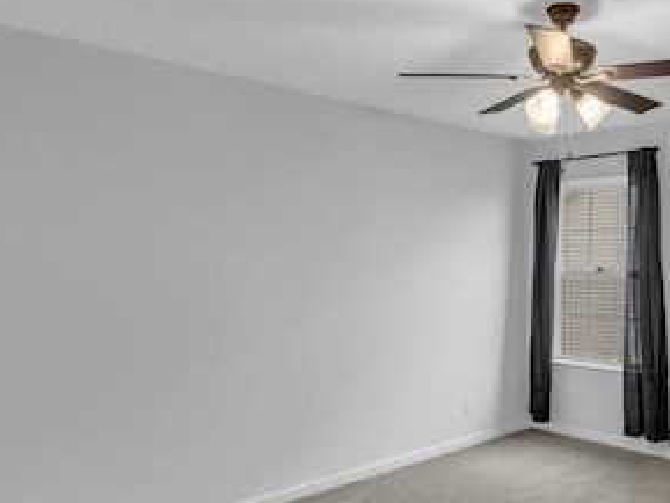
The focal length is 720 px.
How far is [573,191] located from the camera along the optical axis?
5.44 m

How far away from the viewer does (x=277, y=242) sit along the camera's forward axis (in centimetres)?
431

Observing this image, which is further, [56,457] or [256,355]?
[256,355]

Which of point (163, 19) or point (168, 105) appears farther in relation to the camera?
point (168, 105)

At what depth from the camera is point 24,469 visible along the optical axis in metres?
3.51

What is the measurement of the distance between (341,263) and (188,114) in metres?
1.26

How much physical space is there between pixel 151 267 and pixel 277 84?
1.25 metres

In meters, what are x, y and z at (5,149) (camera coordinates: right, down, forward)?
(-1.37, -0.44, 3.48)

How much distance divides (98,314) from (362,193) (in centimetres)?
173

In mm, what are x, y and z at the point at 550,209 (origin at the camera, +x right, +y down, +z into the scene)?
(1687, -327, 5400)

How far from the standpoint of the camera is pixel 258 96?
13.9ft

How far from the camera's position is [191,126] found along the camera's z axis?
399 centimetres

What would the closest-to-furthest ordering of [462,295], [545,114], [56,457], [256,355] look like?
1. [545,114]
2. [56,457]
3. [256,355]
4. [462,295]

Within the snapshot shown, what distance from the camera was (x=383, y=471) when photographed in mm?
4722

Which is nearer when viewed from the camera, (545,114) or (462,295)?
(545,114)

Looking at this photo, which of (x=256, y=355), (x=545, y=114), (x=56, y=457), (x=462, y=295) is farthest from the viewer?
(x=462, y=295)

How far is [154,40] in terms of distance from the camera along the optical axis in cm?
357

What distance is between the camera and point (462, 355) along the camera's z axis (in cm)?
523

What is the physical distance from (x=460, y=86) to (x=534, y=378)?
8.46 ft

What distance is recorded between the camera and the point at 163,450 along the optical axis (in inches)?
153

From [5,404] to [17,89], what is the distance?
1368 mm

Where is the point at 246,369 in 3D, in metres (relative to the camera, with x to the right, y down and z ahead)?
(-0.45, 0.66, 4.19)

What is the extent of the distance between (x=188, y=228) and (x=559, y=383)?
313cm
